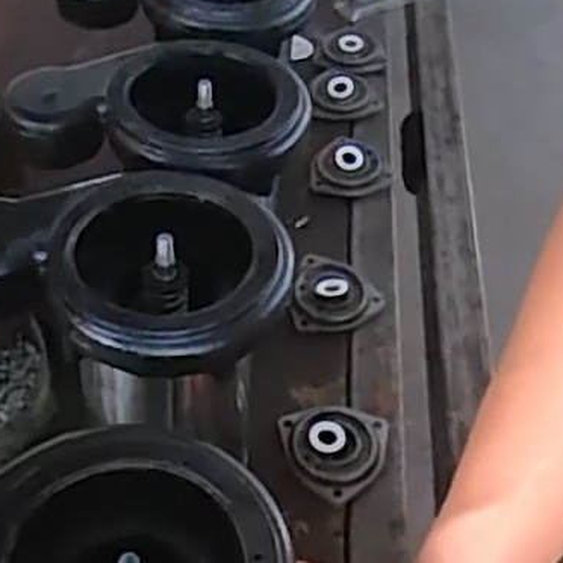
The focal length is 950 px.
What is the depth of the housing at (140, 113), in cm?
54.6
